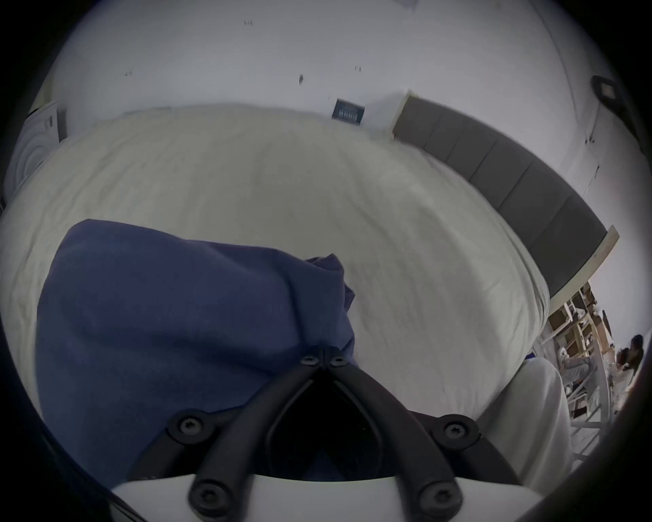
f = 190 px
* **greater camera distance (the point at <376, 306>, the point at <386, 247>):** The point at <386, 247>.
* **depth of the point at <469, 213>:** 35.5 cm.
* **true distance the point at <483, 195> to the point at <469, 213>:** 27.7 cm.
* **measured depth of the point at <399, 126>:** 87.3 cm.
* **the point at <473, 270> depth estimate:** 23.2 cm.
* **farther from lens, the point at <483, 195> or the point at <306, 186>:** The point at <483, 195>.
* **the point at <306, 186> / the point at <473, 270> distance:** 26.4 cm.
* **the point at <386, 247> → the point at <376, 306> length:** 7.0 cm.
